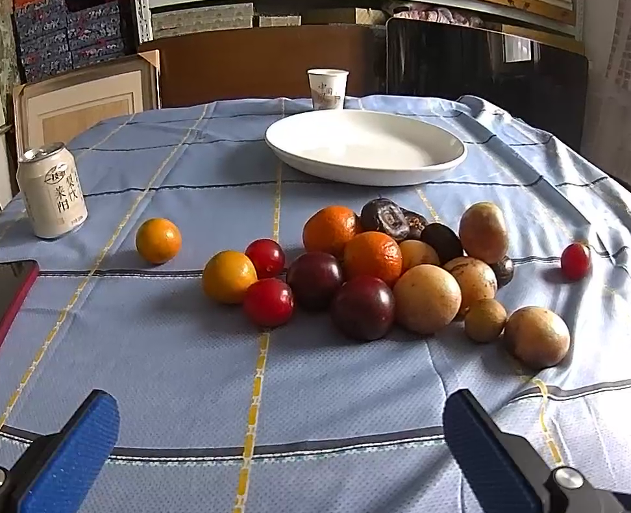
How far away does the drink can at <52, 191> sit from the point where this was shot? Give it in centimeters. 32.9 cm
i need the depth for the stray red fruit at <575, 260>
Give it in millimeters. 303 mm
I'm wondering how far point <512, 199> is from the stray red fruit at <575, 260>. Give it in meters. 0.155 m
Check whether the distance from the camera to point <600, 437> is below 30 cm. yes
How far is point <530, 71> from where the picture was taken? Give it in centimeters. 137.7 cm
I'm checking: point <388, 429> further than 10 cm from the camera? yes
